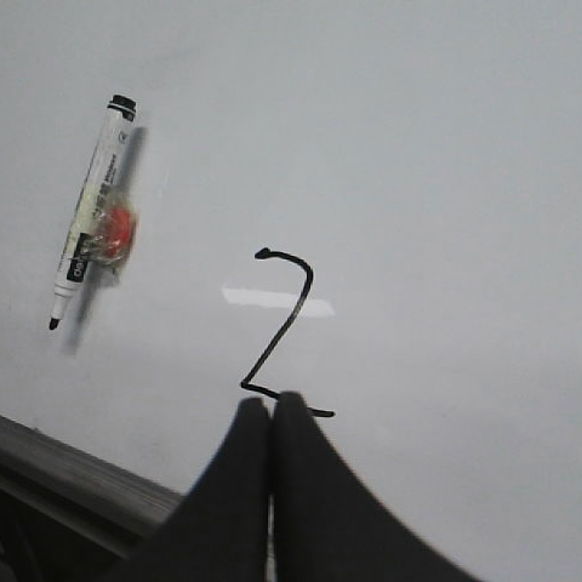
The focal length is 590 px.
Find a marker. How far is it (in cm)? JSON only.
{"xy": [120, 109], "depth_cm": 33.3}
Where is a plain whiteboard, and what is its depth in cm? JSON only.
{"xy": [450, 154], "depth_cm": 24.9}
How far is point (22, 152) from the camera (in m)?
0.435
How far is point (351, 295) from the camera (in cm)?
26.5
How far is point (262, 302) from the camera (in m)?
0.290
